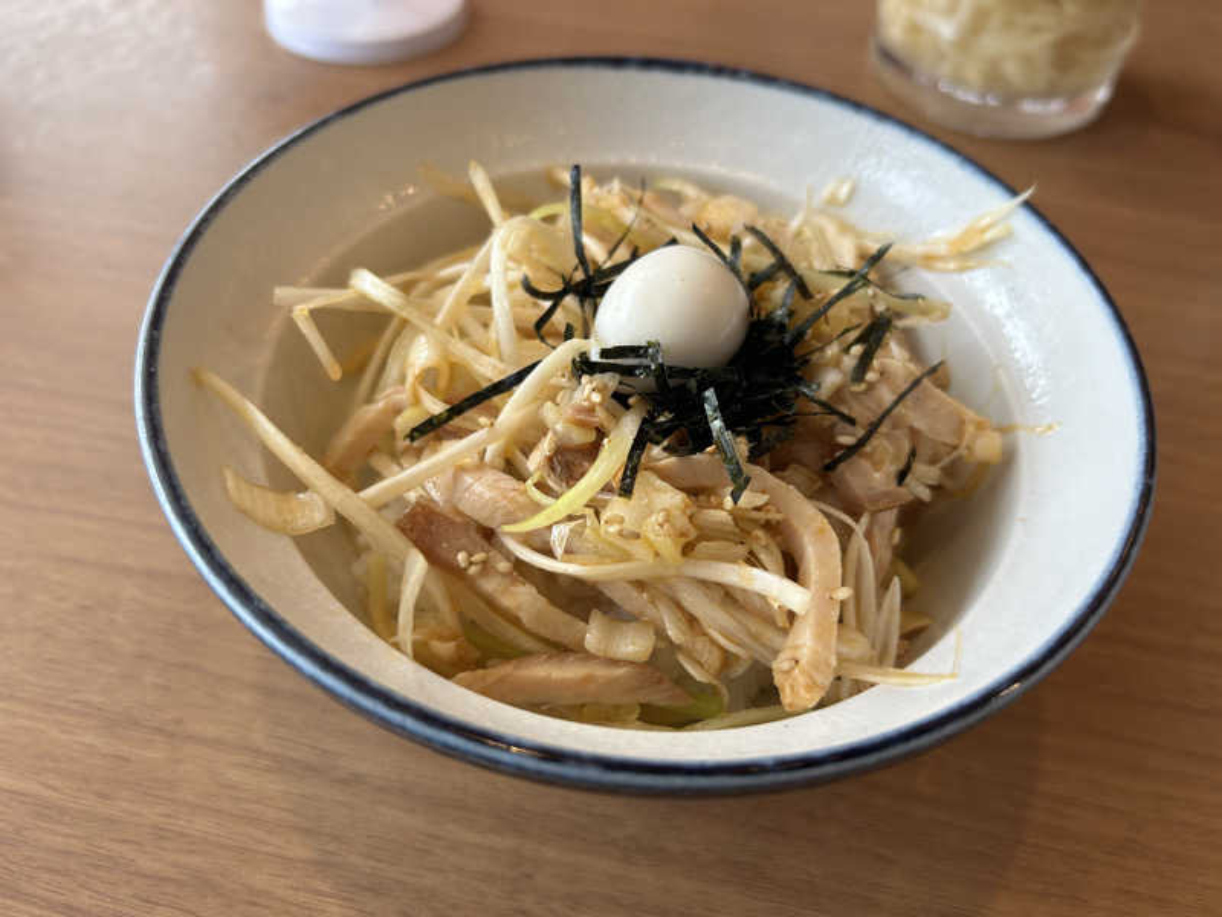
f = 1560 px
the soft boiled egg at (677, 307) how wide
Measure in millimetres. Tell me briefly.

The soft boiled egg at (677, 307) has a width of 25 mm.

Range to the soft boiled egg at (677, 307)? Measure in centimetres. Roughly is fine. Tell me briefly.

The depth of the soft boiled egg at (677, 307) is 26 cm.

